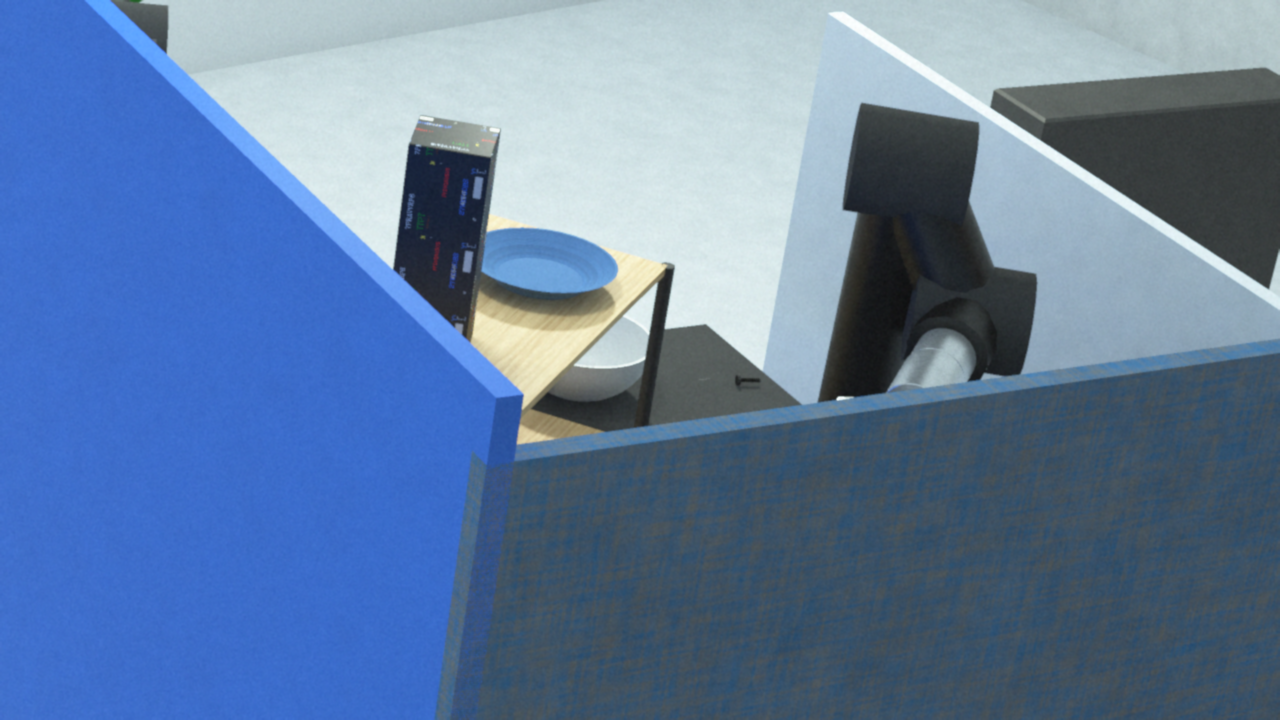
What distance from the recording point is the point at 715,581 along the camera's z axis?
6.965 feet

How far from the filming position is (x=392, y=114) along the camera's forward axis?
5911 millimetres

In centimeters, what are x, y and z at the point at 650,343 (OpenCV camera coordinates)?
(1.1, -1.7, 317.0)

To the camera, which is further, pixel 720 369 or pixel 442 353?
pixel 720 369

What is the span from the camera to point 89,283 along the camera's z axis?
252.9 cm

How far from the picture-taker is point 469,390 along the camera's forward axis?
1.98 m

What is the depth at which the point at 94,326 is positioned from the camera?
8.301 feet

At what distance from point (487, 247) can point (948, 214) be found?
0.56m

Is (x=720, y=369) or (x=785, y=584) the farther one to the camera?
(x=720, y=369)

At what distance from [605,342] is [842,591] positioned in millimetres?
1215

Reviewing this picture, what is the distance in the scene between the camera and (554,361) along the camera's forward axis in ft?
9.52

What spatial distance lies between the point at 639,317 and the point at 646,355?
207.8cm

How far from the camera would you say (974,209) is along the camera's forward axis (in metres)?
3.25

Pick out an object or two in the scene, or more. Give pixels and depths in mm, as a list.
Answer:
- box [447,215]: 2794 mm

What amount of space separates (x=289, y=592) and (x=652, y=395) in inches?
38.88

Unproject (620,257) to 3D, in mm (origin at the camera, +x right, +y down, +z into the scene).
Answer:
(-20, -103, 3138)

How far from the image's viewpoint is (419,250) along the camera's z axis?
2811 millimetres

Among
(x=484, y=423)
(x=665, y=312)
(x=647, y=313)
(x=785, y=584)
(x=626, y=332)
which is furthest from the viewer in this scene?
(x=647, y=313)
